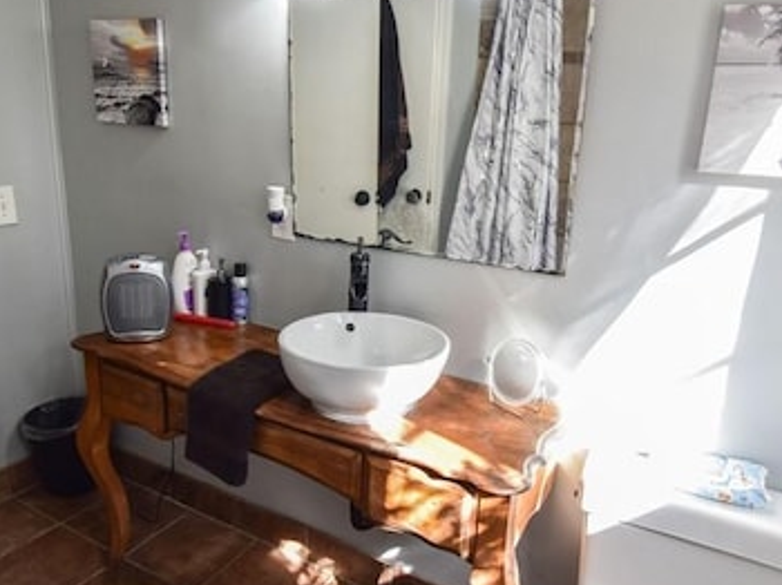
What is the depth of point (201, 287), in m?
2.11
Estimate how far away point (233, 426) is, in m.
1.61
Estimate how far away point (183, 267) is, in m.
2.10
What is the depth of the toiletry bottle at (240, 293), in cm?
206.6
